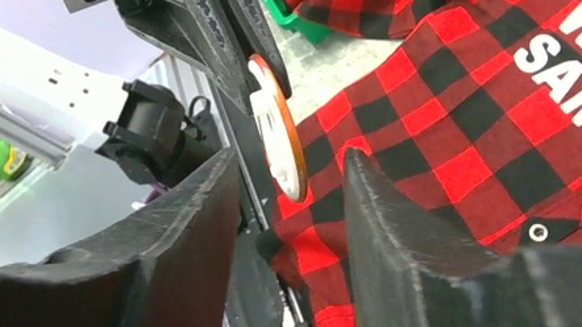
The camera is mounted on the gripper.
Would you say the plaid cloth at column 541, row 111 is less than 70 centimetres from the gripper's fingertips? Yes
